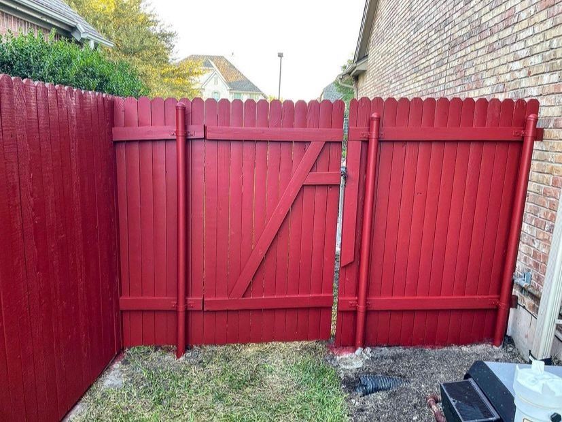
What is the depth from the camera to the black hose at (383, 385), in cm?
276.0
